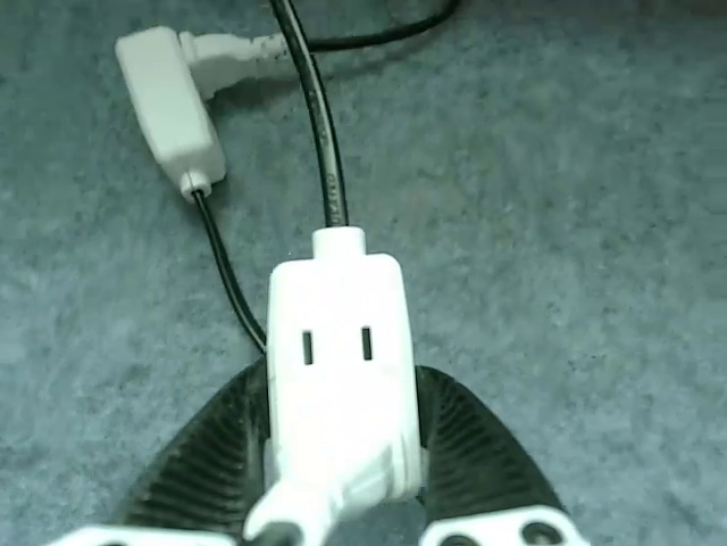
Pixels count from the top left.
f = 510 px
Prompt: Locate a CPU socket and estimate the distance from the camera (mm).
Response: I can't tell, because I don't see any CPU socket.

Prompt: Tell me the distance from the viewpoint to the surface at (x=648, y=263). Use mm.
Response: ~189 mm

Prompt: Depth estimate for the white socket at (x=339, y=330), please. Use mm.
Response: ~105 mm

